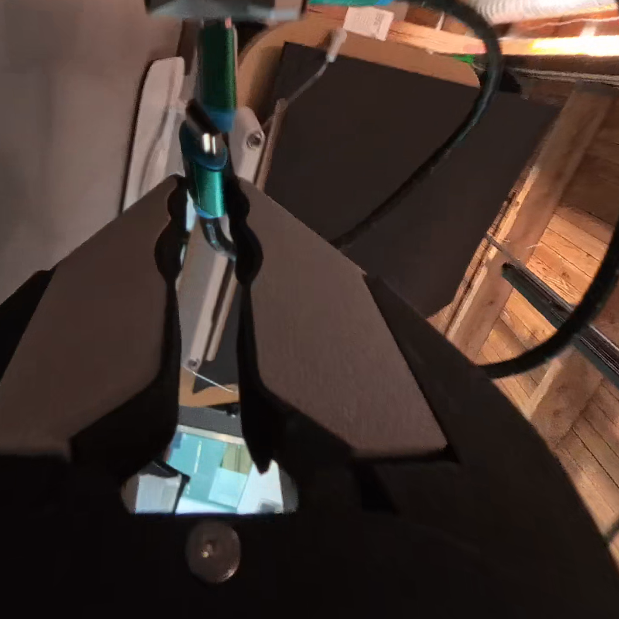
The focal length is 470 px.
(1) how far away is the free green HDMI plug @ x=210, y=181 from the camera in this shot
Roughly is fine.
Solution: 127 mm.
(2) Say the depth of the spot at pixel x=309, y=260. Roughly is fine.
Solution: 101 mm.
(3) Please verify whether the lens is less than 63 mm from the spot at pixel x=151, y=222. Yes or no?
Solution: No.
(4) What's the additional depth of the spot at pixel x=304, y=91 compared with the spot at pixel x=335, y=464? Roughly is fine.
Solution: 229 mm.
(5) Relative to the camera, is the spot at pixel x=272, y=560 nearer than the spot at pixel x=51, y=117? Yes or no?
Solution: Yes.
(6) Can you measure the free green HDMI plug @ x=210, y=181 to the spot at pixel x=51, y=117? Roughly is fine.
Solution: 114 mm.
